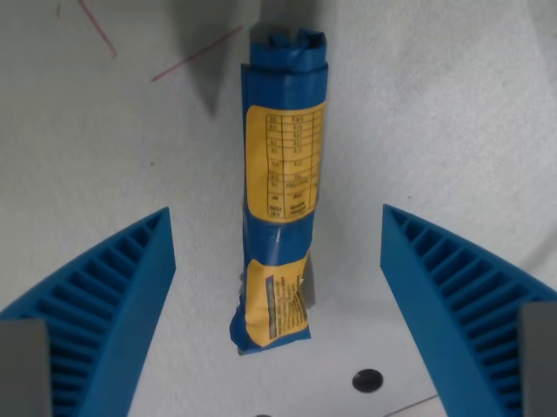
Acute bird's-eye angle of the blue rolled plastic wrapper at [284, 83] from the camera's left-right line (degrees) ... 89
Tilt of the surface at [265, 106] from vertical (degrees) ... 56
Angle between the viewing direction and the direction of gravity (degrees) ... 26
